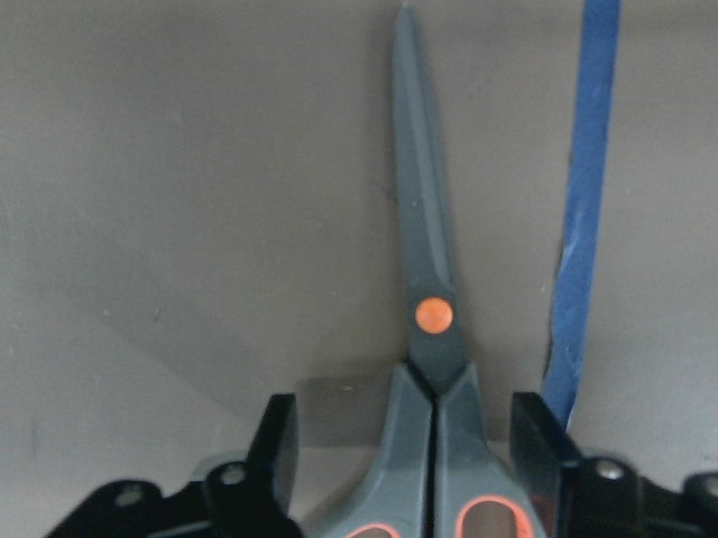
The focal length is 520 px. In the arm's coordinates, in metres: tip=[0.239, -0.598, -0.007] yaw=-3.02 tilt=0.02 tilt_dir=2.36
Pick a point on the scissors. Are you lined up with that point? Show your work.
Scissors: pixel (434, 471)
Where the gripper would land: (402, 456)
Gap right in the picture: about 0.008 m
Gap up in the picture: about 0.002 m
Picture right, in the arm's axes = (cos(yaw), sin(yaw)) = (cos(-3.02), sin(-3.02)) = (-0.993, -0.121)
Picture up, in the arm's axes = (-sin(yaw), cos(yaw)) = (0.121, -0.993)
Move = gap right * picture right + gap up * picture up = 0.008 * (-0.993, -0.121) + 0.002 * (0.121, -0.993) = (-0.008, -0.003) m
Goal = tip + move = (0.239, -0.598) + (-0.008, -0.003) = (0.231, -0.601) m
Length of the move = sqrt((-0.008)^2 + (-0.003)^2) = 0.009 m
Lined up (within 0.02 m)? 0.009 < 0.02, so yes
